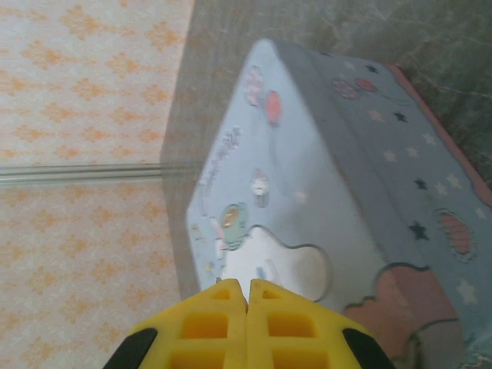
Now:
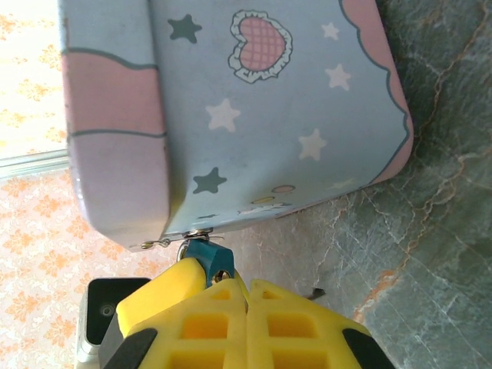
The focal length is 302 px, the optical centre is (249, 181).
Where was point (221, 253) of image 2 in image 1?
moved
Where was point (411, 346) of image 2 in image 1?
out of view
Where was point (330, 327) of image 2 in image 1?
on the gripper
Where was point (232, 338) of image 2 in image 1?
on the gripper
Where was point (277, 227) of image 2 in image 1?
hidden
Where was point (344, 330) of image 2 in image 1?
on the gripper
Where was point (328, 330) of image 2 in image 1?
on the gripper
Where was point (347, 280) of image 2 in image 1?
out of view
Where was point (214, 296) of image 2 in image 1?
on the gripper
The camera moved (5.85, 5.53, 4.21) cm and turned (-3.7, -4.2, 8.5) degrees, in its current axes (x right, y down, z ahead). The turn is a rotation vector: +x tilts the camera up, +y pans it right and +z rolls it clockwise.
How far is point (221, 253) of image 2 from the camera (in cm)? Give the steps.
Same point in image 1: it moved, so can't triangulate
Estimated depth ≈ 11.3 cm
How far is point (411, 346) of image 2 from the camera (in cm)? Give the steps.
Same point in image 1: out of view, so can't triangulate
Estimated depth ≈ 10.8 cm
